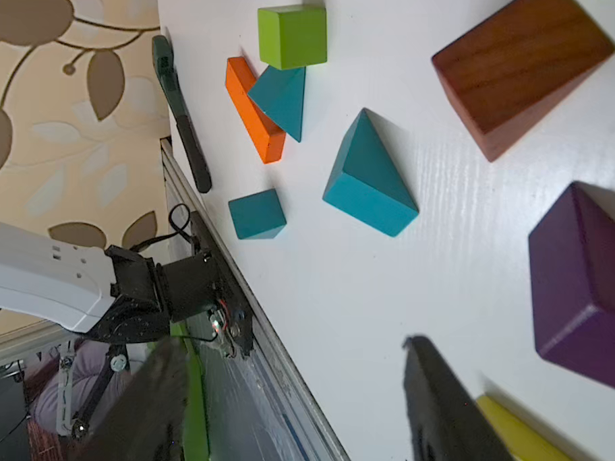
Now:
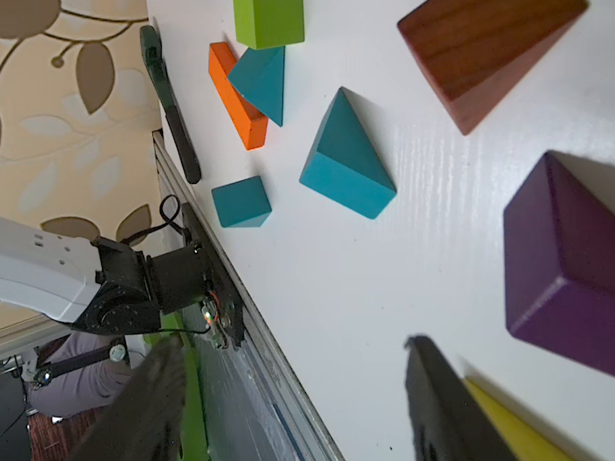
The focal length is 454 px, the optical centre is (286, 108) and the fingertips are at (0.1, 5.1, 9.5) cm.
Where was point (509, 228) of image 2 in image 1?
[534, 253]
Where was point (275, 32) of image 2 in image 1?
[300, 53]
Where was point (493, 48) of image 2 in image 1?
[525, 85]
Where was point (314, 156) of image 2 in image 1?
[339, 175]
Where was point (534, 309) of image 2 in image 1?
[564, 333]
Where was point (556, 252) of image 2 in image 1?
[586, 280]
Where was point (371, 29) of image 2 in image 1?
[395, 54]
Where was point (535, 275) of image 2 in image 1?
[563, 300]
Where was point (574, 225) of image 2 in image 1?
[600, 254]
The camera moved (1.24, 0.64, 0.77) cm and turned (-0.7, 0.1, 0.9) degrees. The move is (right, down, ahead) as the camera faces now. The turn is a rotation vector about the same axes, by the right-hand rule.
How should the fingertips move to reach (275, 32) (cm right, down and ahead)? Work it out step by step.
Match in image 1: (300, 53)
Lens distortion: small
With the camera's turn undone = (300, 53) rotated by (0.7, -0.1, -0.9) degrees = (298, 47)
Shift in x = 298 − 275 = 23 px
Pixels from centre = 298 − 286 = 12 px
Depth = (focal length × move right − pixels from centre × move ahead) / shift = (454 × 1.24 − 12 × 0.77) / 23 = (562.96 − 9.24) / 23 = 553.72 / 23 = 24.1 cm
Right of the camera ≈ -0.6 cm
Down from the camera ≈ -3.8 cm
From the fingertips = (right, down, depth) − fingertips = (-0.6, -3.8, 24.1) − (0.1, 5.1, 9.5) = (-0.7, -8.9, 14.6) cm
Would closing now pinch that exact spot? no
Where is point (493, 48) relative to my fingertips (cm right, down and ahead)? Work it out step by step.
Match in image 1: (525, 85)
Lens distortion: small
With the camera's turn undone = (525, 85) rotated by (0.7, -0.1, -0.9) degrees = (524, 76)
Shift in x = 524 − 493 = 31 px
Pixels from centre = 524 − 286 = 238 px
Depth = (focal length × move right − pixels from centre × move ahead) / shift = (454 × 1.24 − 238 × 0.77) / 31 = (562.96 − 183.26) / 31 = 379.7 / 31 = 12.2 cm
Right of the camera = (x − centre x) × depth / focal length = (493 − 286) × 12.2 / 454 = 5.6 cm
Down from the camera = (y − centre y) × depth / focal length = (48 − 108) × 12.2 / 454 = -1.6 cm
From the fingertips = (right, down, depth) − fingertips = (5.6, -1.6, 12.2) − (0.1, 5.1, 9.5) = (5.5, -6.7, 2.7) cm
Would closing now pinch that exact spot? no
